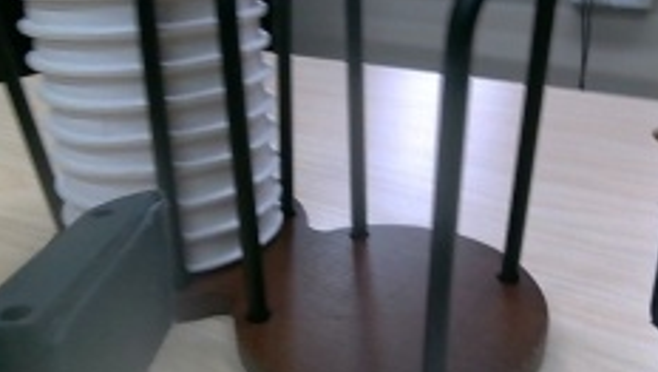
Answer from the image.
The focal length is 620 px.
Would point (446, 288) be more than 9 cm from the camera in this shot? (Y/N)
Y.

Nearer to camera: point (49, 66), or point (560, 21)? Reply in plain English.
That would be point (49, 66).

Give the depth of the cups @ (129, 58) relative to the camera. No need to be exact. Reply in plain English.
Approximately 20 cm.

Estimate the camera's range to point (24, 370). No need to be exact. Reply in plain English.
Somewhere near 6 cm.

